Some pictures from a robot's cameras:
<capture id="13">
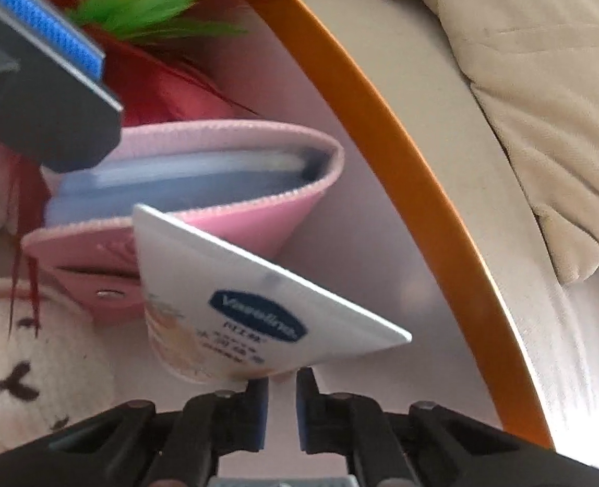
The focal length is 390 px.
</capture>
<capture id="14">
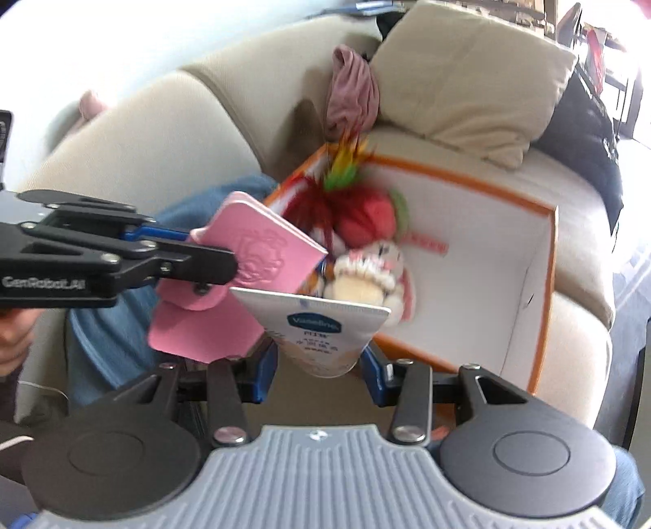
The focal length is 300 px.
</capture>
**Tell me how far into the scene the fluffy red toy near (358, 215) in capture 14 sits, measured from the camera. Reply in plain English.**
That's 0.335 meters.

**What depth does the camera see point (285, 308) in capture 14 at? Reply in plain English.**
The depth is 0.089 meters.

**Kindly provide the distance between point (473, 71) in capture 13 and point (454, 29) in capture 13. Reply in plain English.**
0.052 meters

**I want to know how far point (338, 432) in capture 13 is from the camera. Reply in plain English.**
Roughly 0.089 meters.

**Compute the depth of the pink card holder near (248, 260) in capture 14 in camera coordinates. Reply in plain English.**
I'd estimate 0.169 meters.

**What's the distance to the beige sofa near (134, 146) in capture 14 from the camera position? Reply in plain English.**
Close to 0.381 meters.

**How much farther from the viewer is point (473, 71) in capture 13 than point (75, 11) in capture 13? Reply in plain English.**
Approximately 0.164 meters.

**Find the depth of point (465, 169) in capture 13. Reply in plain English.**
Maybe 0.315 meters.

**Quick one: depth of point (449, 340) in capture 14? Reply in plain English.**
Close to 0.334 meters.

